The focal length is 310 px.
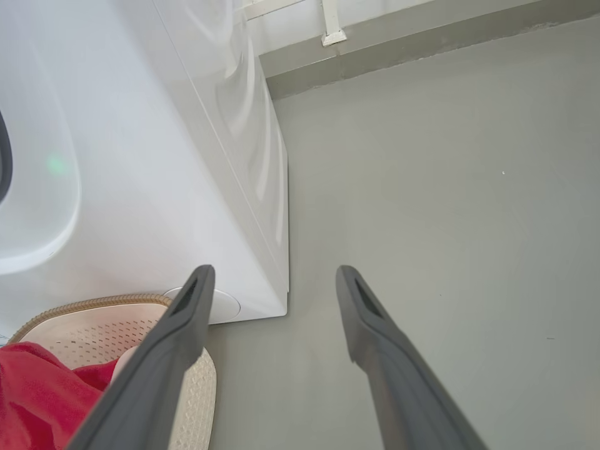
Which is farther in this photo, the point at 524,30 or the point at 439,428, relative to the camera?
the point at 524,30

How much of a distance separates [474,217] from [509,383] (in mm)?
261

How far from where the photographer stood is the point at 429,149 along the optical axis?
67.4cm

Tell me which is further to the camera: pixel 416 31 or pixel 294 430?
pixel 416 31

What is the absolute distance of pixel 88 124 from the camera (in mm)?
218

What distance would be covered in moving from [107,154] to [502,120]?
73.5cm

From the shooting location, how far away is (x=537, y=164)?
57.6 cm

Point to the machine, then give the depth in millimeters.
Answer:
[147, 156], 240 millimeters

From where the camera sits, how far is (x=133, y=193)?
0.265 metres

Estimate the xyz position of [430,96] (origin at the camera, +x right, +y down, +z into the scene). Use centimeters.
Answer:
(31.5, -31.2, 81.1)

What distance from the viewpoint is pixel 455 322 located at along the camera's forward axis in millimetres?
417

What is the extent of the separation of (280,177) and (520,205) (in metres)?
0.398

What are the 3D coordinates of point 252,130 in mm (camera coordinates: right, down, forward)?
(-68, -130, 433)

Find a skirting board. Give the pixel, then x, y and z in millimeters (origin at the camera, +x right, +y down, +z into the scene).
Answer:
[429, 43], at (357, -508, 935)

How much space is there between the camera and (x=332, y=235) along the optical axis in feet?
1.865

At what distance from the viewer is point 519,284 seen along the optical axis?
1.429ft

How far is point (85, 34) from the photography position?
0.179 metres

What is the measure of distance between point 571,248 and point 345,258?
309mm

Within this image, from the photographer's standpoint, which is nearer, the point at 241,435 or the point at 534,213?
the point at 241,435
